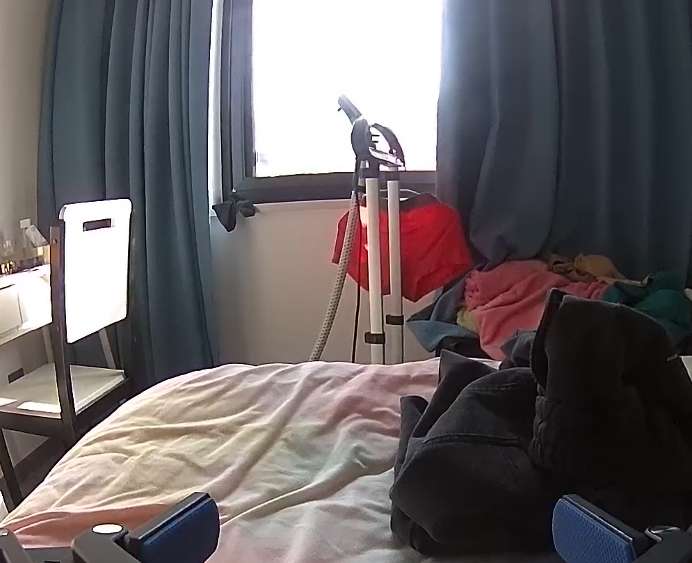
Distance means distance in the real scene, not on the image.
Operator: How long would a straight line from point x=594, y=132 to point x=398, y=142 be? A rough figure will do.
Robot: about 72 cm
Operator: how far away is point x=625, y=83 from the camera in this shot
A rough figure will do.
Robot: about 155 cm
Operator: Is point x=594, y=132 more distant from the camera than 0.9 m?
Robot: yes
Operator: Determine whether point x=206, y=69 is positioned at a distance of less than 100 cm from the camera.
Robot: no
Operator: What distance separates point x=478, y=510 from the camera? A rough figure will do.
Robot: about 34 cm
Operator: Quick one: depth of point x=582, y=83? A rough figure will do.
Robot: about 157 cm
